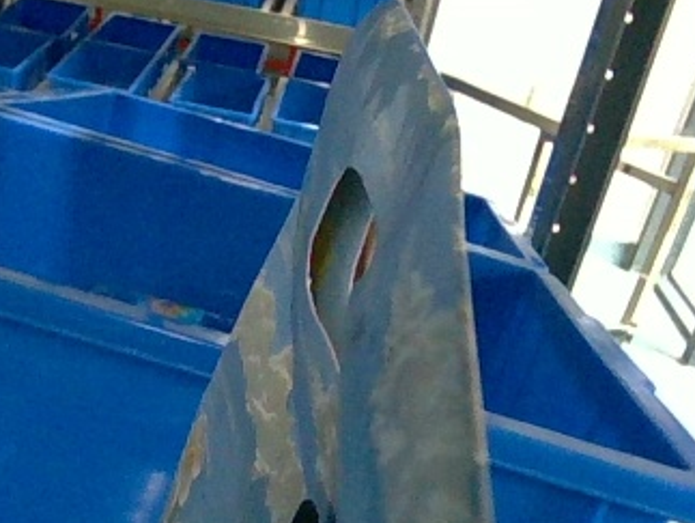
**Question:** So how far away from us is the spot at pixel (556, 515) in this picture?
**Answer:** The spot at pixel (556, 515) sits about 0.320 m away.

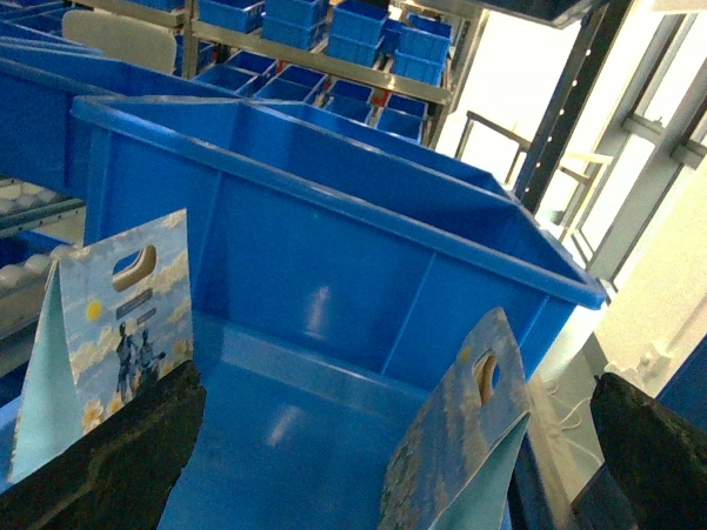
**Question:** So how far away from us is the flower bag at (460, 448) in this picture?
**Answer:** The flower bag at (460, 448) sits about 0.242 m away.

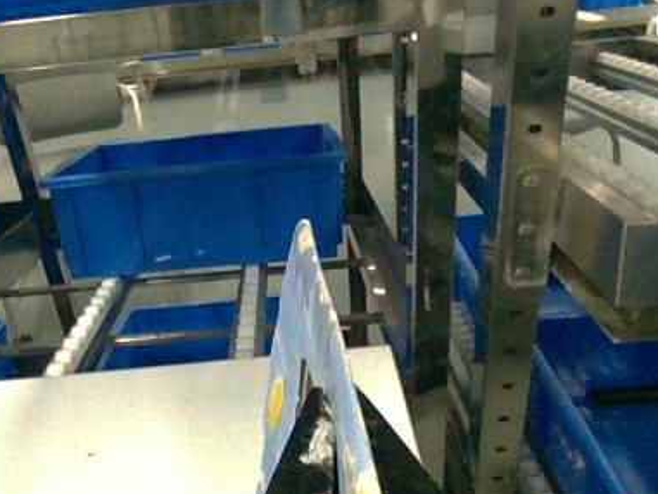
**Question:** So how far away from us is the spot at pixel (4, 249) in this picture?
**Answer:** The spot at pixel (4, 249) sits about 1.152 m away.

